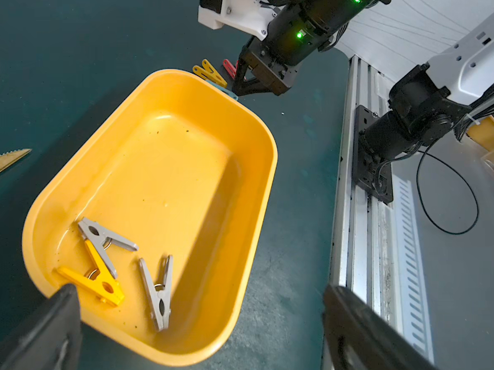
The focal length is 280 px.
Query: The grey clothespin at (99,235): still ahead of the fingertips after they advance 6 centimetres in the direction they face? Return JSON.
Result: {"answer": true}
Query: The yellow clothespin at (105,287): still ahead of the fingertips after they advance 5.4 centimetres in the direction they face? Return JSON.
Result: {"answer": true}
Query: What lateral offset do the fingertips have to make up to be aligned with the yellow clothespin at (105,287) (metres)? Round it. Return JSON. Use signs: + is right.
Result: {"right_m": -0.08}
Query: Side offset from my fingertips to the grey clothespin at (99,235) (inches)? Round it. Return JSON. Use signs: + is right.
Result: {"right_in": -4}
